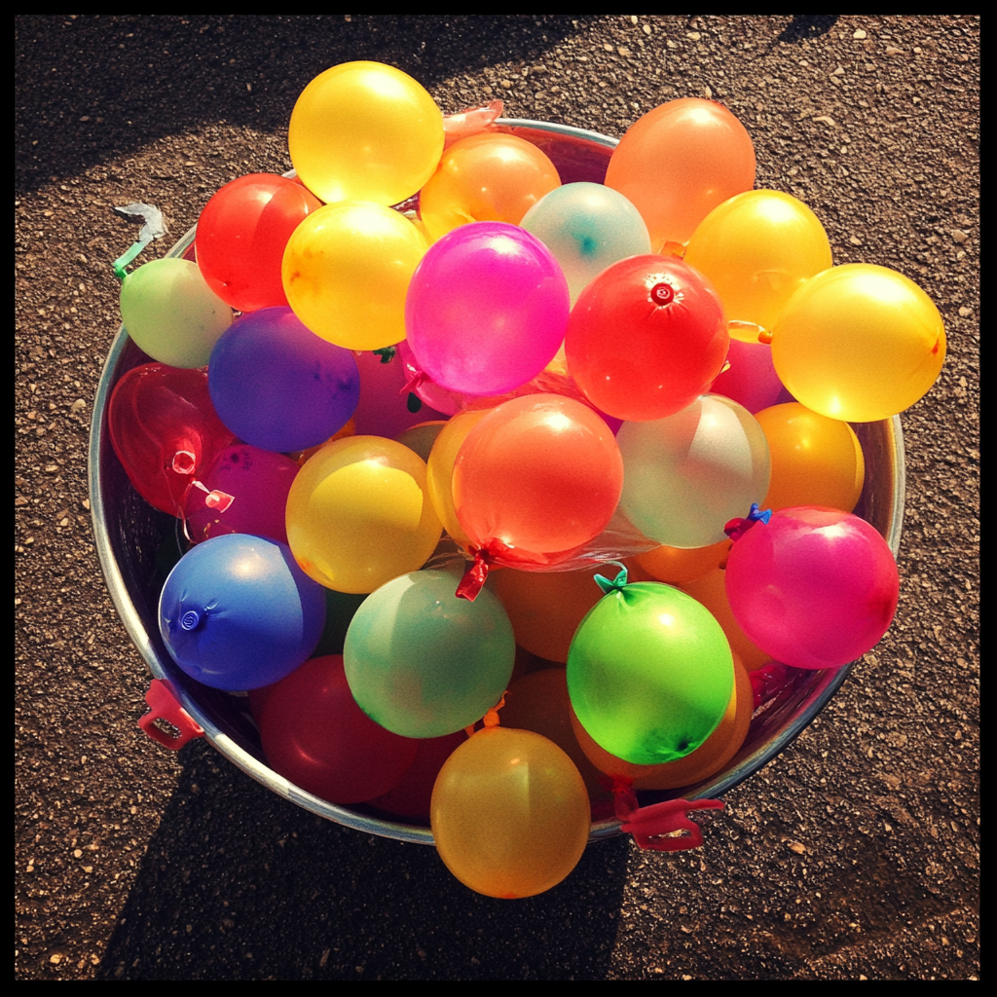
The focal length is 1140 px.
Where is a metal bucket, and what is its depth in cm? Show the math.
Pixel: (234, 717)
Edges: (101, 568), (898, 549)
Size in pixels = sqrt((898 - 101)^2 + (568 - 549)^2) = 797 px
Physical size: about 45.4 cm
Distance from the camera = focal length * physical size / size in pixels = 1140 * 45.4 / 797 = 64.9 cm
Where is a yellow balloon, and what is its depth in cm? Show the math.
Pixel: (858, 343)
Edges: (772, 350), (943, 335)
Size in pixels = sqrt((943 - 772)^2 + (350 - 335)^2) = 172 px
Physical size: about 8.8 cm
Distance from the camera = focal length * physical size / size in pixels = 1140 * 8.8 / 172 = 58.3 cm
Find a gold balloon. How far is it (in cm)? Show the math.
Pixel: (509, 813)
Edges: (498, 727), (520, 897)
Size in pixels = sqrt((520 - 498)^2 + (897 - 727)^2) = 171 px
Physical size: about 8.5 cm
Distance from the camera = focal length * physical size / size in pixels = 1140 * 8.5 / 171 = 56.7 cm
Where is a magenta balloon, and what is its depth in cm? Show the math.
Pixel: (814, 585)
Edges: (728, 566), (896, 606)
Size in pixels = sqrt((896 - 728)^2 + (606 - 566)^2) = 173 px
Physical size: about 8.5 cm
Distance from the camera = focal length * physical size / size in pixels = 1140 * 8.5 / 173 = 56.0 cm
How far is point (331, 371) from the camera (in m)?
0.623
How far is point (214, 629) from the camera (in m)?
0.587
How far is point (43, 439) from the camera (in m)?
0.879
